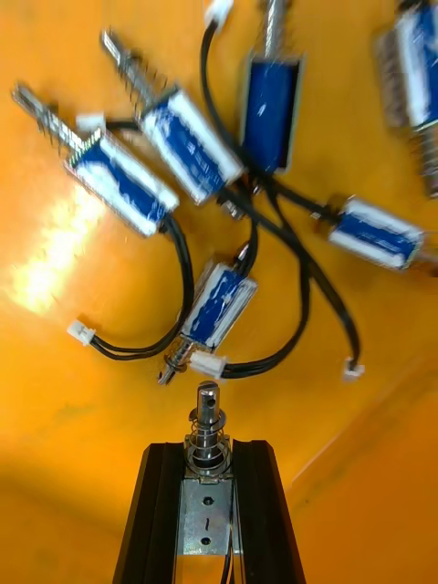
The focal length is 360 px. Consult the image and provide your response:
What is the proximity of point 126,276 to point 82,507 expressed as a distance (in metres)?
0.113

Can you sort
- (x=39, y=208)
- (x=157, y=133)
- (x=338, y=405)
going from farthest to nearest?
(x=338, y=405) → (x=39, y=208) → (x=157, y=133)

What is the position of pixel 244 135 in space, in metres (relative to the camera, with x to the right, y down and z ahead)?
(0.009, -0.041, 0.099)

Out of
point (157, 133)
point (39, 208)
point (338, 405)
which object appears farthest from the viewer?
point (338, 405)

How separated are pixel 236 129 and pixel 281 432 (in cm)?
11.9

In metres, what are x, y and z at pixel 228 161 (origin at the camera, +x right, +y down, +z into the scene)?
(0.005, -0.032, 0.096)

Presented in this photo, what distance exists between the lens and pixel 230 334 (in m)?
0.134

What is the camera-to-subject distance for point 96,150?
0.317ft

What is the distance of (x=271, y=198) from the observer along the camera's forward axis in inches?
4.12

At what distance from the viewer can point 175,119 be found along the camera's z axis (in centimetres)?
9.3

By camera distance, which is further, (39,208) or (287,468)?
(287,468)

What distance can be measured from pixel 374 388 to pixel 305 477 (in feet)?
0.167

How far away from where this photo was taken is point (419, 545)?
0.108m

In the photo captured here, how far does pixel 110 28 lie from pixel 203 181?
0.051 meters

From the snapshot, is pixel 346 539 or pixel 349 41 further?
pixel 346 539

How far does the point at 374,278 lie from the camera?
0.128 meters

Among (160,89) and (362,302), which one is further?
(362,302)

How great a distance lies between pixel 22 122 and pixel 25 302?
5.9 centimetres

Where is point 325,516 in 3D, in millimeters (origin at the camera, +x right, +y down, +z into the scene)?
(45, 92, 139)

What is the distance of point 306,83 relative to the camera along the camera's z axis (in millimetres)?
106

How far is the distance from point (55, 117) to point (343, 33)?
85mm

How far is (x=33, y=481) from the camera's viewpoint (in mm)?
153

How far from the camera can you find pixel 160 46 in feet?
0.332
